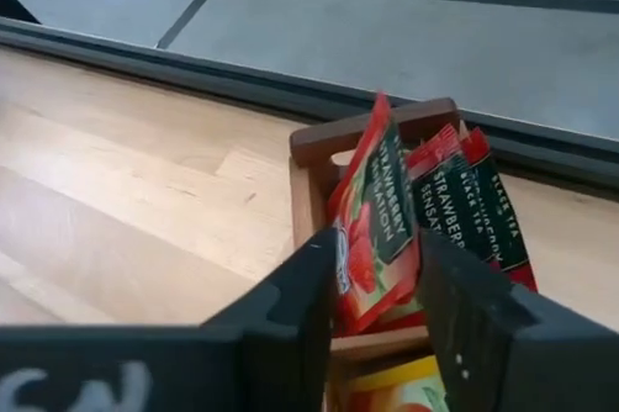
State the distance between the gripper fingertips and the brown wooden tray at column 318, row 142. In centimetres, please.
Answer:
6.8cm
